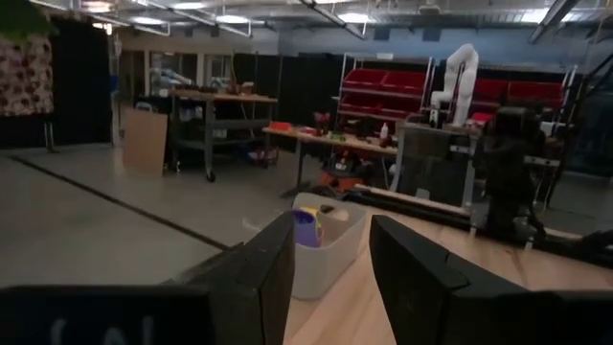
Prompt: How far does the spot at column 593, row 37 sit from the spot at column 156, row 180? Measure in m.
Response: 5.80 m

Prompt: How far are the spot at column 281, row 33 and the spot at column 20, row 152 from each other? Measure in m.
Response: 4.19 m

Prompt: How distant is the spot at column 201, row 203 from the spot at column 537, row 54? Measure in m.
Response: 4.80 m

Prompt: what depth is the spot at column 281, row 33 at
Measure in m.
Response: 5.32 m

